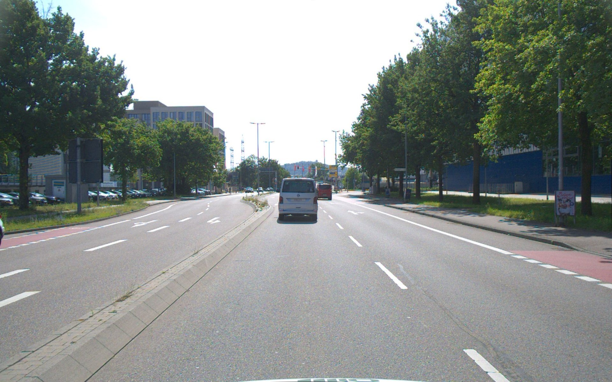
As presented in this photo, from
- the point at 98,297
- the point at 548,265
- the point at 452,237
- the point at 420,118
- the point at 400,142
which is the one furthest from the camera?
the point at 400,142

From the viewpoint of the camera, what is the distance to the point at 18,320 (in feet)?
20.2

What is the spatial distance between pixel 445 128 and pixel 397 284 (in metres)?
33.5

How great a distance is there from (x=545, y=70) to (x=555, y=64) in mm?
1455

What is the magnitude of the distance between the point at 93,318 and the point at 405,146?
4543cm

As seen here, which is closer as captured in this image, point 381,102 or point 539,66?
point 539,66

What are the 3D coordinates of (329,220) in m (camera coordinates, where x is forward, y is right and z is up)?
(24.46, 0.89, -1.48)

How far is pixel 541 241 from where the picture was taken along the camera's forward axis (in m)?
15.4

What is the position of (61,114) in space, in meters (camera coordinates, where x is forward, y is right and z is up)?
(32.85, -15.96, 4.50)

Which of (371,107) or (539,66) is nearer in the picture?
(539,66)

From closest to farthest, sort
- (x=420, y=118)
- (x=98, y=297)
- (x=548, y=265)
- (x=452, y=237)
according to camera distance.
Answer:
(x=98, y=297) < (x=548, y=265) < (x=452, y=237) < (x=420, y=118)

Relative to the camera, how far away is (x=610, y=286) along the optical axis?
8291 mm

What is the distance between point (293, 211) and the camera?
915 inches

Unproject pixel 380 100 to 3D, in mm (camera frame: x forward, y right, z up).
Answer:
(57007, 7720, 9286)

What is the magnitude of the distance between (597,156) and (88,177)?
31.0m

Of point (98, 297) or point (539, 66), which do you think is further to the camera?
point (539, 66)

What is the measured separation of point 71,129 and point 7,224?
1840cm

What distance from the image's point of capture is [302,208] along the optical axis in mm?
23315

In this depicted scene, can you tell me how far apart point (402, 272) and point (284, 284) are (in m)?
2.55

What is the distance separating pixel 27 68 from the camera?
106 feet

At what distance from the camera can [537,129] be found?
28.9 meters

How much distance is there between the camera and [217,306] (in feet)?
22.2

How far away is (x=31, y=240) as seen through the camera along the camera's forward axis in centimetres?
1665
